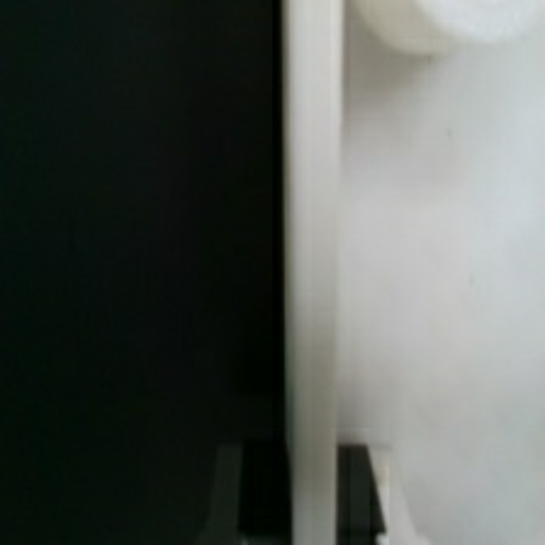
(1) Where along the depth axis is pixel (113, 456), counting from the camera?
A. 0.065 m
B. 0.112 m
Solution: B. 0.112 m
